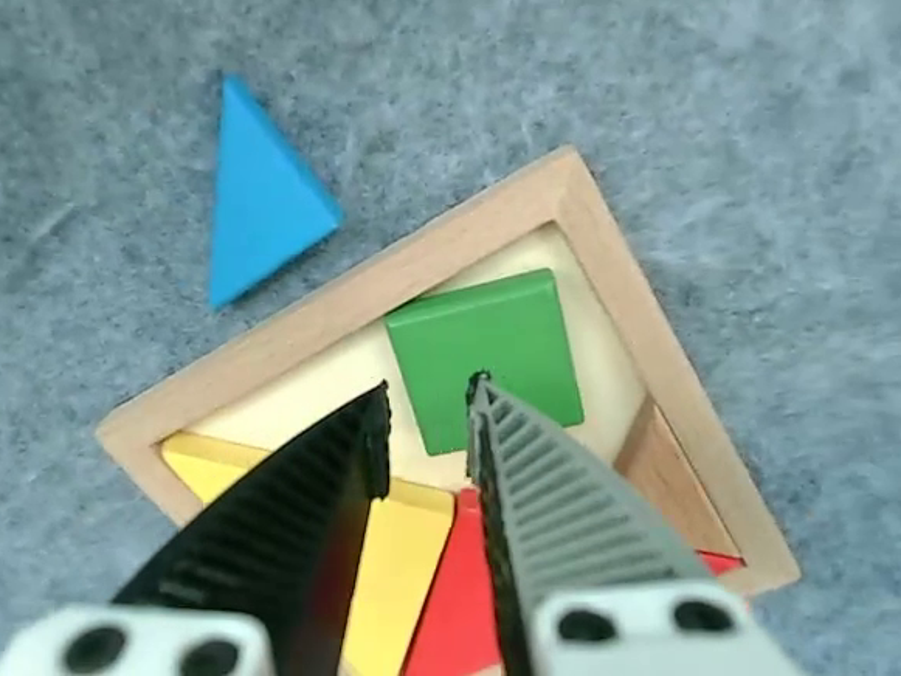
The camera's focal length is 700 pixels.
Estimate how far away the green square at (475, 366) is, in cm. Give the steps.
True size ≈ 3.5 cm
Edges: (405, 384), (568, 344)
Size in the image = √((568 - 405)² + (384 - 344)²) = 168 px
Distance from the camera = focal length × true size / size in the image = 700 × 3.5 / 168 = 14.6 cm
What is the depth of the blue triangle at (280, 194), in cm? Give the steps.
True size ≈ 2.2 cm
Edges: (216, 191), (334, 198)
Size in the image = √((334 - 216)² + (198 - 191)²) = 118 px
Distance from the camera = focal length × true size / size in the image = 700 × 2.2 / 118 = 13.1 cm
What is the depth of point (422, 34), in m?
0.13
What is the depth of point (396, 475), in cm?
16.7
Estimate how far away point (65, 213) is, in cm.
14.5
